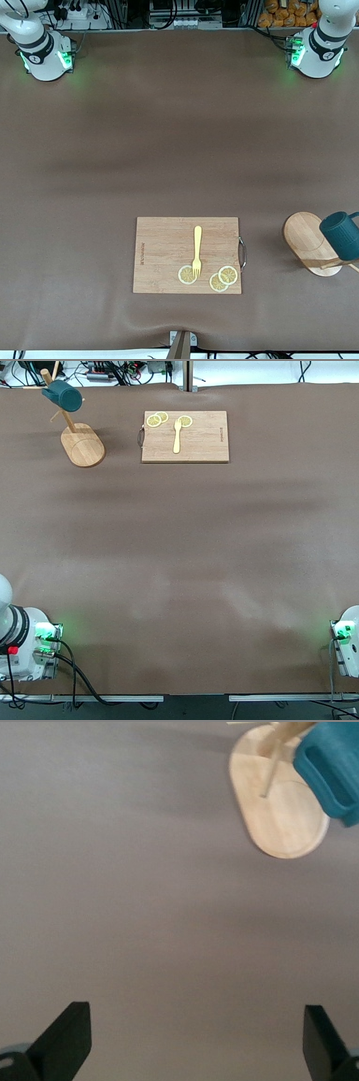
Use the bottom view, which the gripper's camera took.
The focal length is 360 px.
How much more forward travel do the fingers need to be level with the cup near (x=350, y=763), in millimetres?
186
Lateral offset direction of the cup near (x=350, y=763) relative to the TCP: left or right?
right
